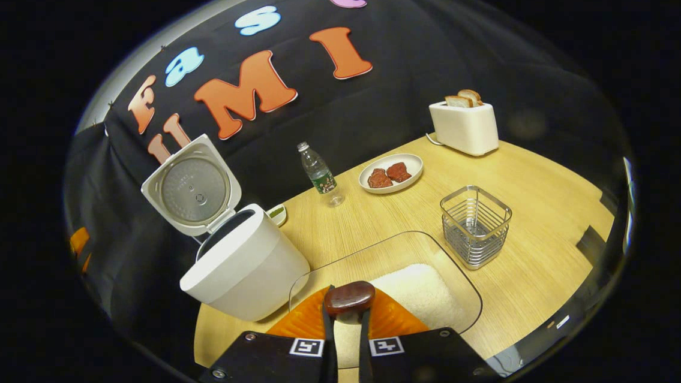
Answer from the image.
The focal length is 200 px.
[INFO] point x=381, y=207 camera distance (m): 0.478
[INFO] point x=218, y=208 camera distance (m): 0.447
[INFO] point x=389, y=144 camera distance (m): 0.784
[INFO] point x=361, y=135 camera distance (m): 0.751
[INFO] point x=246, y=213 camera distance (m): 0.447
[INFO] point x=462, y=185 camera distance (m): 0.395
